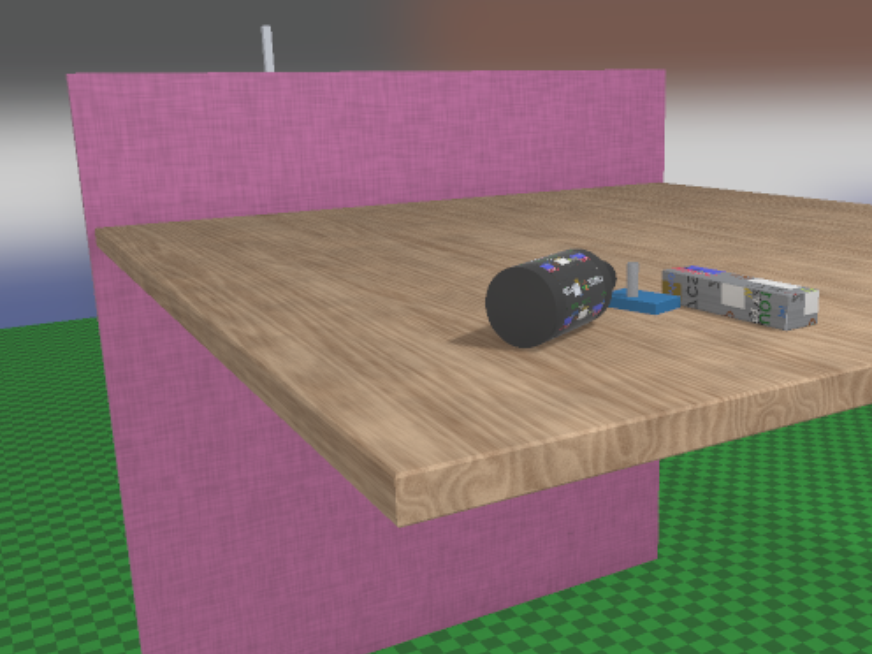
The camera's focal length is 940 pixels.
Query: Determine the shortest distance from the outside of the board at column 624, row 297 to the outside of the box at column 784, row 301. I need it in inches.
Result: 0.2
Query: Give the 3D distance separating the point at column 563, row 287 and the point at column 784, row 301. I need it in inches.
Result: 7.1
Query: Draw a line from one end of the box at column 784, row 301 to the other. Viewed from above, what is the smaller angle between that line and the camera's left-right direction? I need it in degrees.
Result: 61
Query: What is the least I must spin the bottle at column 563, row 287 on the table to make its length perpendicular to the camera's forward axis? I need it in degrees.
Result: 54
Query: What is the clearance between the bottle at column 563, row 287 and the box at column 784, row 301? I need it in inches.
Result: 2.6
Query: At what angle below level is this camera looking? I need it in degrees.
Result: 14
